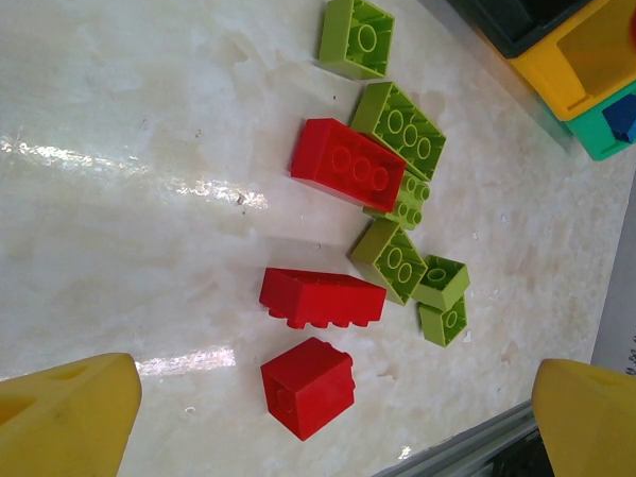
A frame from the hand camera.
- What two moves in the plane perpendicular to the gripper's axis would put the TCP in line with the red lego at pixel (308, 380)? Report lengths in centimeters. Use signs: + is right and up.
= [-1.4, -9.3]
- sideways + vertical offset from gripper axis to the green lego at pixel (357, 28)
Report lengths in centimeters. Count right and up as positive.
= [+1.0, +6.9]
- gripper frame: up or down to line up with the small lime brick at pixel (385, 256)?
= down
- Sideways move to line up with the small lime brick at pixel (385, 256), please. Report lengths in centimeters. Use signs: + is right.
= +3.0
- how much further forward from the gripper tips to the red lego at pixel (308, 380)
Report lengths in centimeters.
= 8.7
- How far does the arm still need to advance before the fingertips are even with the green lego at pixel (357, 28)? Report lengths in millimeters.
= 158
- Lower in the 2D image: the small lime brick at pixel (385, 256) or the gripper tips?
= the gripper tips
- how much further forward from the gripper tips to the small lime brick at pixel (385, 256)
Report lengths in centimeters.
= 14.8
